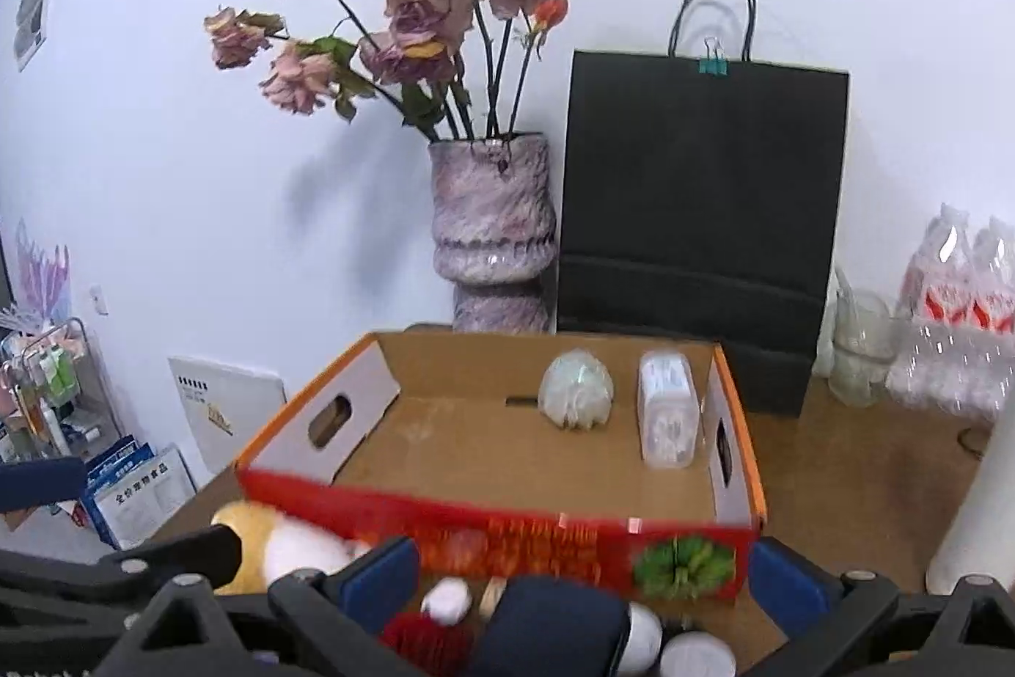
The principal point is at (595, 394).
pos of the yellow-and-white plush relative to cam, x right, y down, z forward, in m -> (-0.170, 0.077, 0.266)
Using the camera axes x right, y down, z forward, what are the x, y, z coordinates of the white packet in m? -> (0.059, 0.005, 0.399)
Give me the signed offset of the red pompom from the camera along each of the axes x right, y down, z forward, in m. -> (-0.082, 0.119, 0.258)
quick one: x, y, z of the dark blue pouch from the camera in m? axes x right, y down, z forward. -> (-0.018, 0.103, 0.239)
